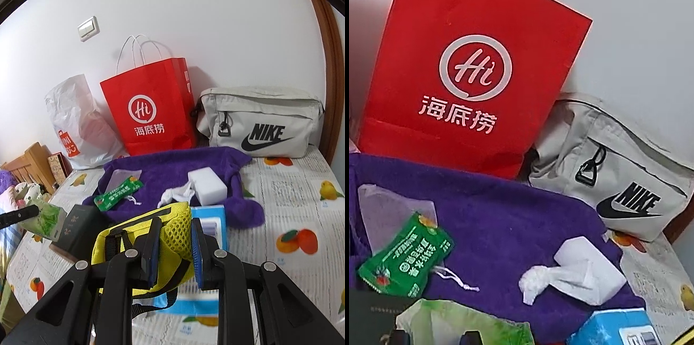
How far is point (457, 183) located from point (417, 69)? I need it in cm. Answer: approximately 14.7 centimetres
How far is point (677, 92) located from point (419, 276)? I need it in cm. Answer: approximately 62.3 centimetres
How far is point (555, 343) located from point (354, 91)? I need it in cm. Answer: approximately 39.7 centimetres
In terms of distance from the camera, by what margin does point (551, 152) exceed point (417, 69)? I need it in cm. Answer: approximately 13.4 centimetres
How far off is point (457, 183) from whoever took this picture? I need it in cm. Answer: approximately 42.4 centimetres
Estimate the camera's range to point (555, 343). I need it in cm. Answer: approximately 31.9 centimetres
Between point (677, 92) and point (419, 276), which is further from where the shot was taken? Answer: point (677, 92)
